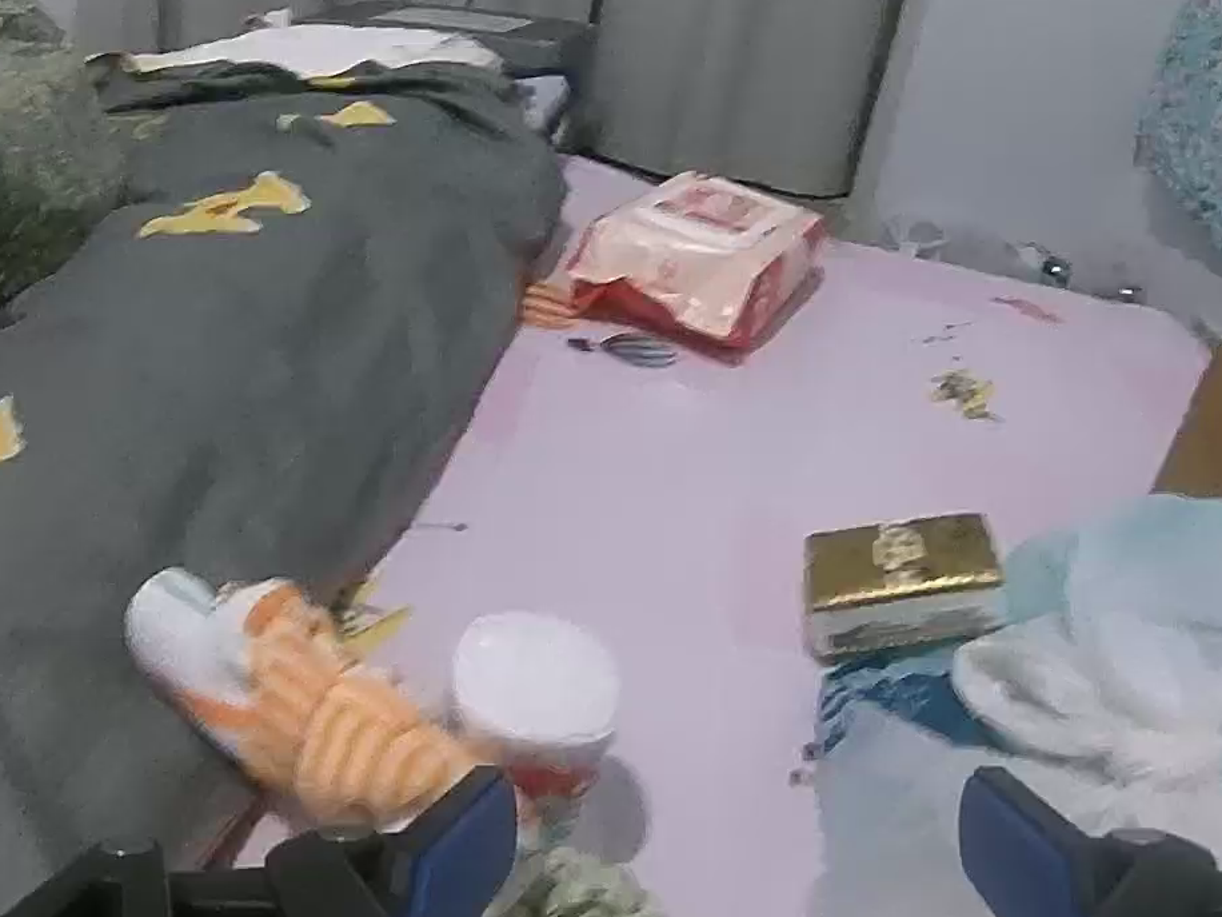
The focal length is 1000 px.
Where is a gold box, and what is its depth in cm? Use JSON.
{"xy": [899, 578], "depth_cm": 37.4}
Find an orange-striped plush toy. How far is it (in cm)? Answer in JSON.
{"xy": [303, 692], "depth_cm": 23.3}
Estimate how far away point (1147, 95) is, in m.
2.02
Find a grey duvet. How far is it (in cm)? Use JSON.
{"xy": [130, 445], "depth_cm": 28.4}
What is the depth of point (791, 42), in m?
2.25
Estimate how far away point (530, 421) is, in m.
0.47
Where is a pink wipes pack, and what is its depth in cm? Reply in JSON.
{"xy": [697, 258], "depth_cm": 56.7}
